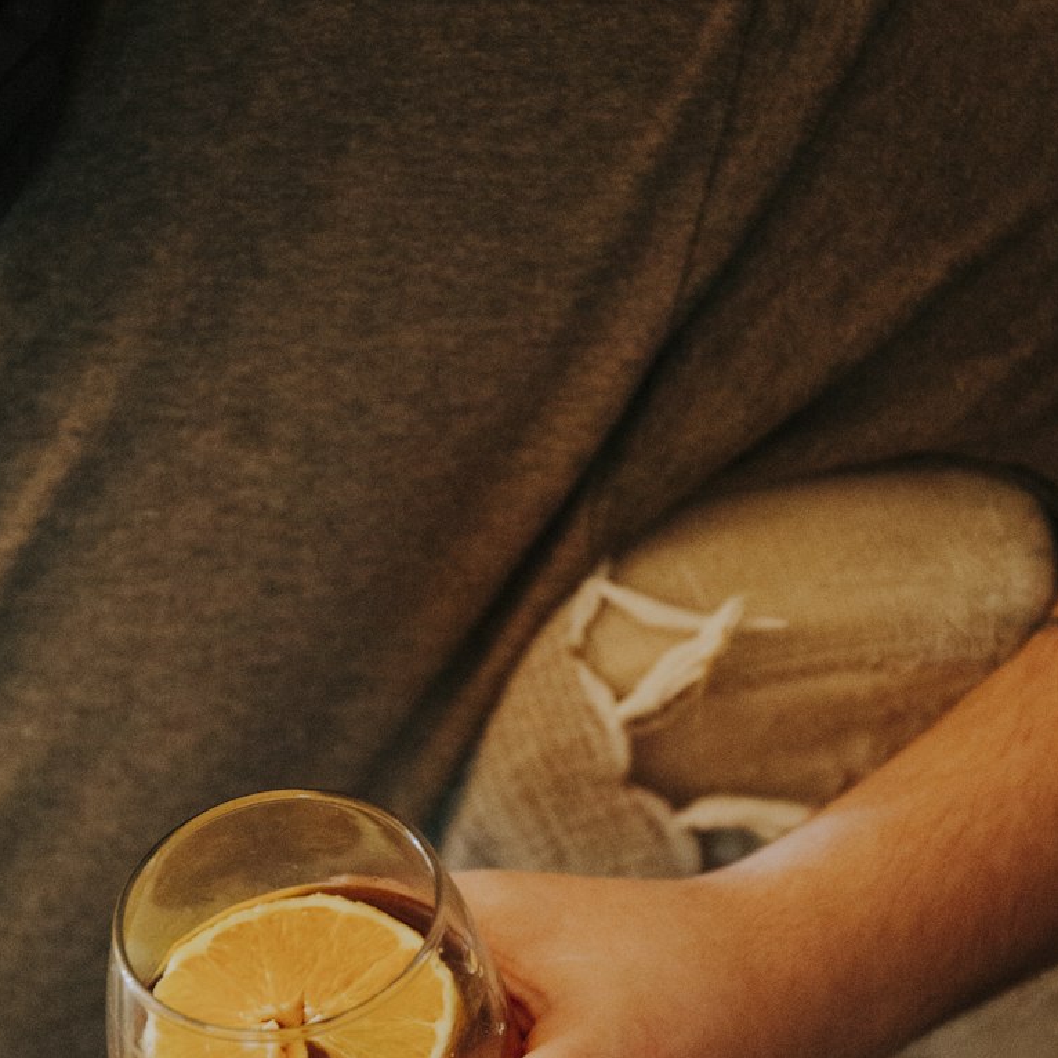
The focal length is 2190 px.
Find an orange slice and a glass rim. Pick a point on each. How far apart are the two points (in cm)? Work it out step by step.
Orange slice: at (297, 1028), depth ≈ 44.1 cm
Glass rim: at (318, 1022), depth ≈ 44.2 cm
Difference across the image ≈ 0.4 cm
Depth difference = 44.2 - 44.1 = 0.1 cm
Total distance = √(difference across the image² + depth difference²) = √(0.4² + 0.1²) = 0.4 cm
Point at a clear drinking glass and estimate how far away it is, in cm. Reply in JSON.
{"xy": [290, 1024], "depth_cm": 45.8}
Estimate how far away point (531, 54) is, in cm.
58.8
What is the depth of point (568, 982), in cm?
52.0
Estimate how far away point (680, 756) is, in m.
0.631
